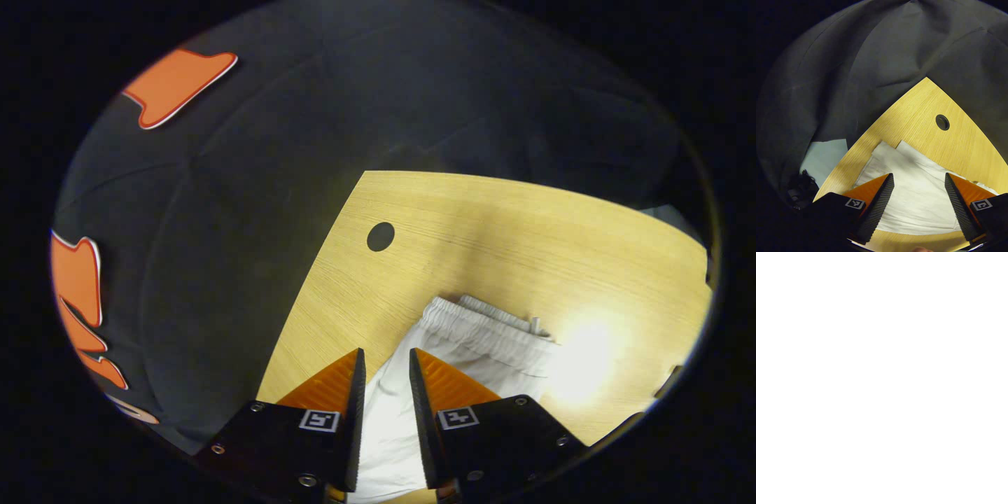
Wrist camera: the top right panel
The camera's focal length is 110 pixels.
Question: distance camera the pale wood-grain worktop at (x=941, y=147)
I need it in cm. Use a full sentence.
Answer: In this image, the depth of the pale wood-grain worktop at (x=941, y=147) is roughly 27.2 cm.

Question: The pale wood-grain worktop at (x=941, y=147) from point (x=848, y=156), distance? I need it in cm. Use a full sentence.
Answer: The vector from the pale wood-grain worktop at (x=941, y=147) to point (x=848, y=156) has a length of 24.1 cm.

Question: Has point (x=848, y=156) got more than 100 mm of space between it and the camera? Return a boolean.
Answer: True

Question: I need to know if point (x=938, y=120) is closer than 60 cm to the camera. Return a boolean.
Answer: True

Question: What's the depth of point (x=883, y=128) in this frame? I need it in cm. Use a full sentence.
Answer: From where the picture was taken, point (x=883, y=128) is about 25.8 cm away.

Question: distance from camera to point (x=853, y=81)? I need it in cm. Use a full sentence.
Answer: Point (x=853, y=81) appears at a camera distance of 35.0 cm.

